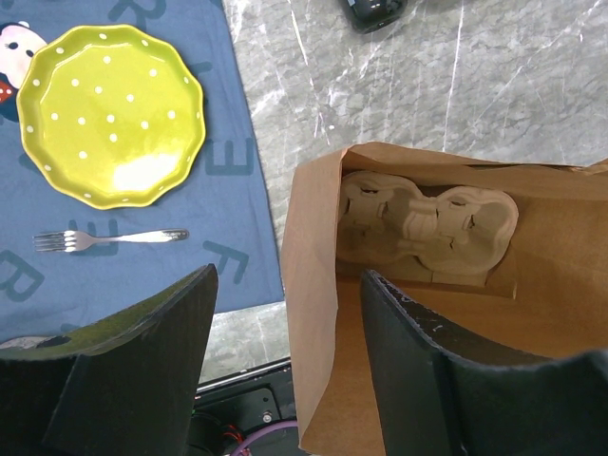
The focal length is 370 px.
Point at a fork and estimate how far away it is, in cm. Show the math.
Position in the image: (110, 237)
Endpoints: (33, 241), (183, 240)
Size in pixels = sqrt((183 - 33)^2 + (241 - 240)^2) = 150 px
Physical size: about 17.0 cm
Distance = focal length * physical size / size in pixels = 370 * 17.0 / 150 = 41.9 cm
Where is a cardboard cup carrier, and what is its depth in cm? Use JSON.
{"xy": [427, 223], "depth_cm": 41.0}
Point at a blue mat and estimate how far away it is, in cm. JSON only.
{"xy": [237, 191], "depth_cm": 43.3}
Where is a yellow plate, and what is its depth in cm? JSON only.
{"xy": [111, 114], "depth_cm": 41.0}
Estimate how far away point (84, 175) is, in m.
0.41
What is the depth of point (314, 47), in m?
0.43
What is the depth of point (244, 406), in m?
0.46
